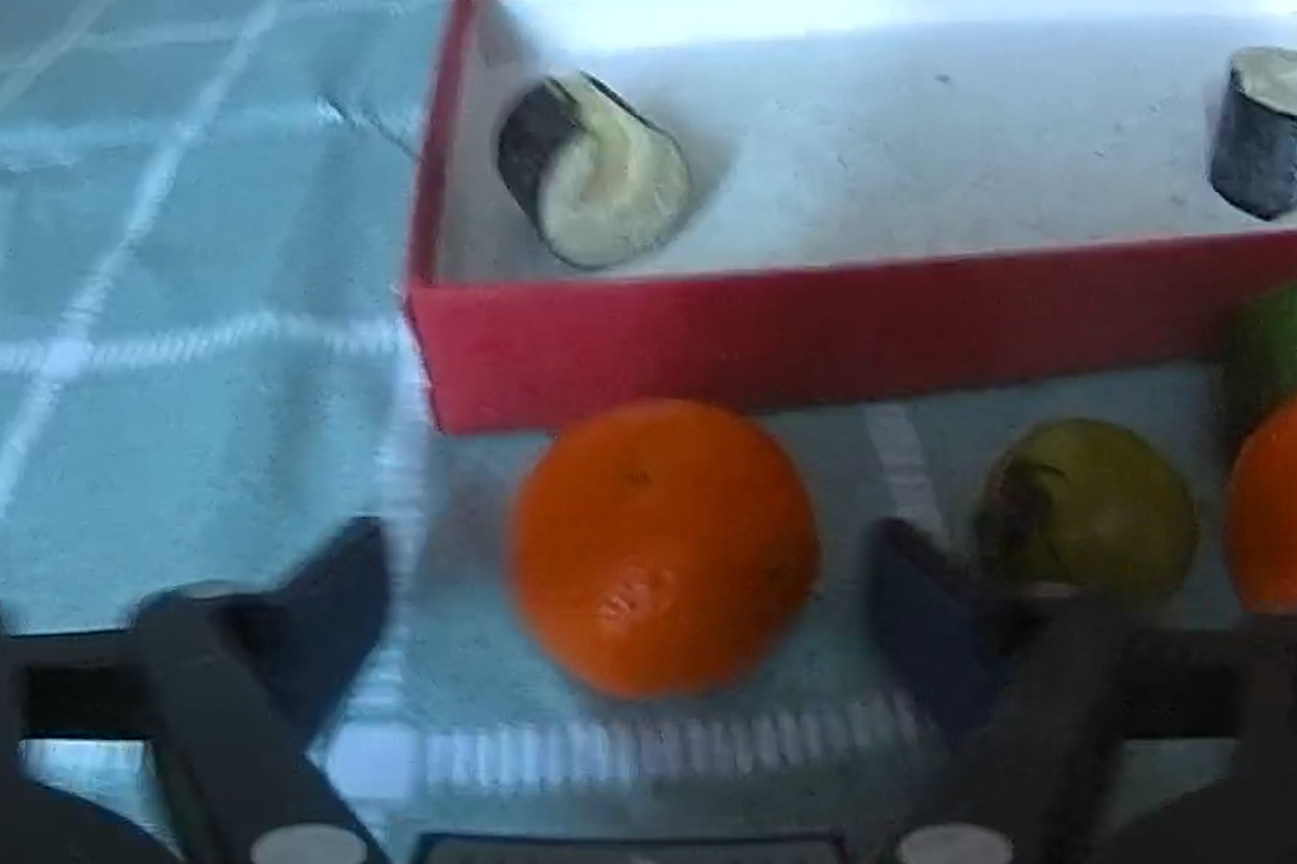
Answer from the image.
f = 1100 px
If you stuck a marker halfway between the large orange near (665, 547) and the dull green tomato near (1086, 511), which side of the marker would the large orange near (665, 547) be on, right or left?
left

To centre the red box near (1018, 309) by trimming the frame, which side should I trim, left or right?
left

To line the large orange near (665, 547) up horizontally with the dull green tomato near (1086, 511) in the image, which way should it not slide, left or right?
left

